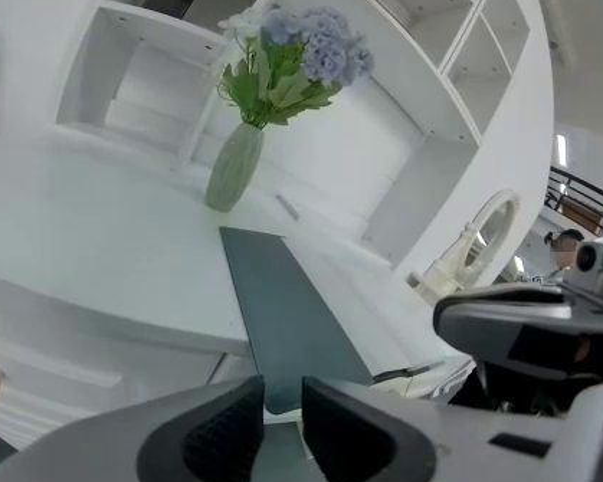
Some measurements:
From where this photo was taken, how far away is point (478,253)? 1449 millimeters
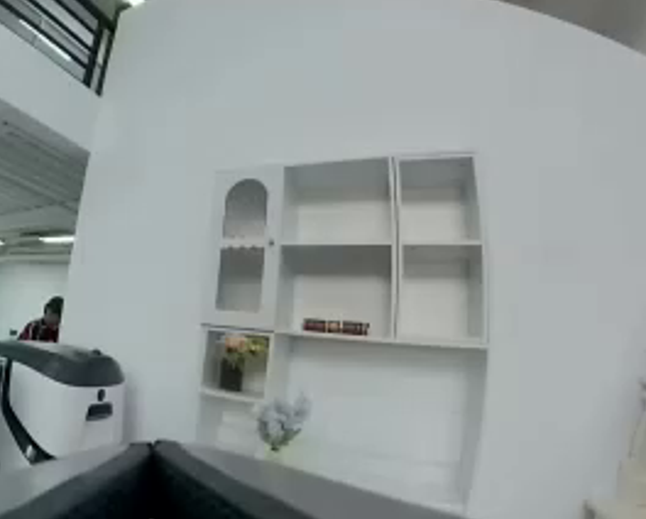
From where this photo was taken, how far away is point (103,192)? 1985 millimeters
